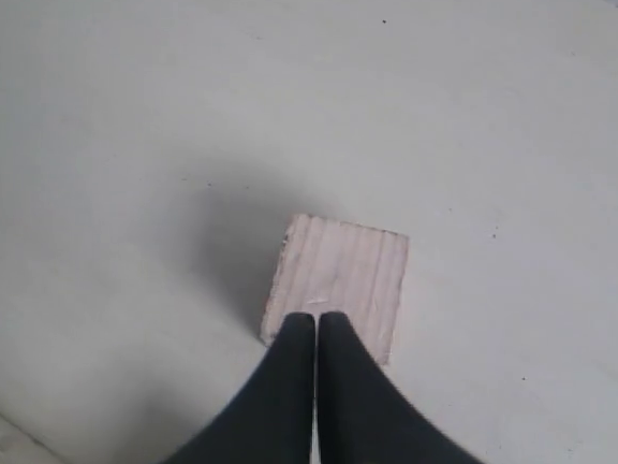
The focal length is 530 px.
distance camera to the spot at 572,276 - 0.25 meters
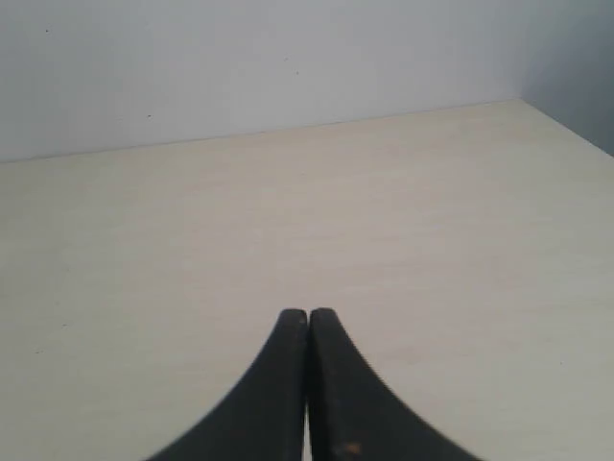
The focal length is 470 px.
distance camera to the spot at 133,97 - 0.66 meters
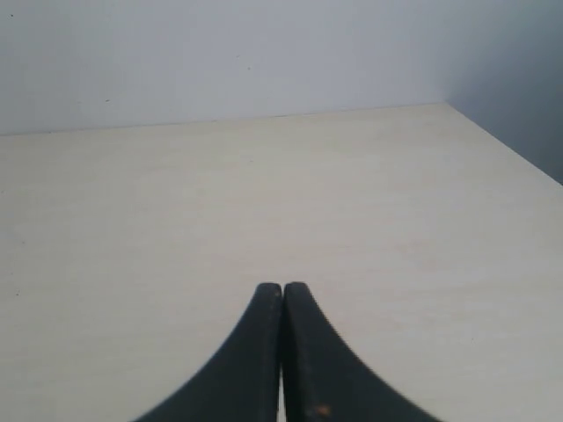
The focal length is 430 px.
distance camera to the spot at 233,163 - 0.58 meters
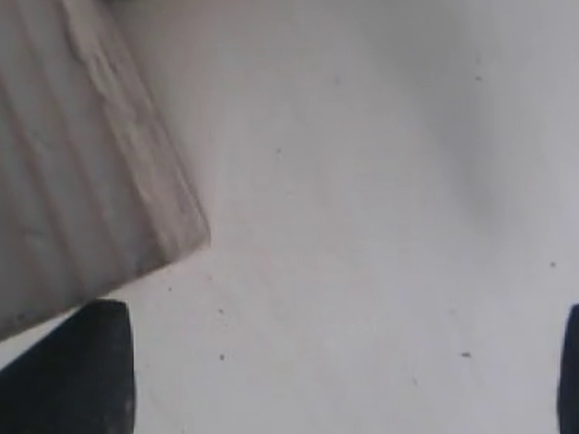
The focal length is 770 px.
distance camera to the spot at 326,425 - 0.15 meters
